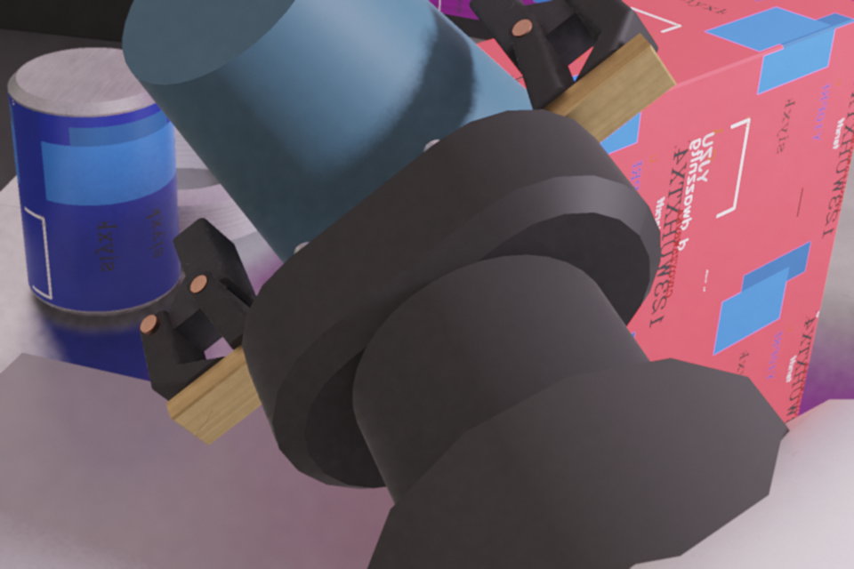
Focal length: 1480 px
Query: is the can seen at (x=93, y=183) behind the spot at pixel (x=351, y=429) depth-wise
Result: Yes.
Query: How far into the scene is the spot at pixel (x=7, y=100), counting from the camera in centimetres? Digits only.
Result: 313.2
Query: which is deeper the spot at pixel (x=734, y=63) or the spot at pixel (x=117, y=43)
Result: spot at pixel (x=117, y=43)
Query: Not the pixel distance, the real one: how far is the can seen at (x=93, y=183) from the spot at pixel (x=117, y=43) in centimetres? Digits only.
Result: 287.6
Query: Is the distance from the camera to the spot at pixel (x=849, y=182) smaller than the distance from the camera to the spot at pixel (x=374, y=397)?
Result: No.
